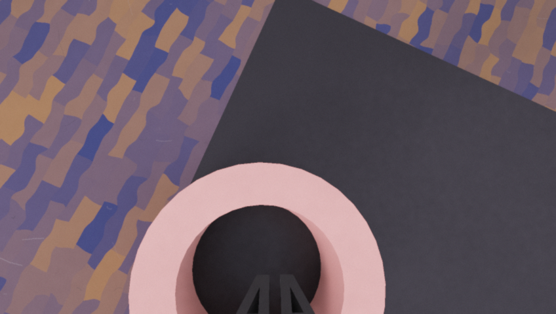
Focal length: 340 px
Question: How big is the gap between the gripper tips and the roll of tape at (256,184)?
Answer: around 52 millimeters

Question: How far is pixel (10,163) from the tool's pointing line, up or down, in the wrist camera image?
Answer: up: 5 millimeters

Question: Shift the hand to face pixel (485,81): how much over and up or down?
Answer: right: 143 millimeters, then up: 40 millimeters

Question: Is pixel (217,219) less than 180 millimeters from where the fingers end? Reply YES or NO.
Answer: YES

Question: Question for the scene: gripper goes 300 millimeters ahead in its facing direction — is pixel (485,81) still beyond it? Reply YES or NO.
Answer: NO

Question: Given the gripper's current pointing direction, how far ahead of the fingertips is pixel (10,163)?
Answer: around 90 millimeters

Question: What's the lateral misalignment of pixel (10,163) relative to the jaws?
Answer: left: 150 millimeters

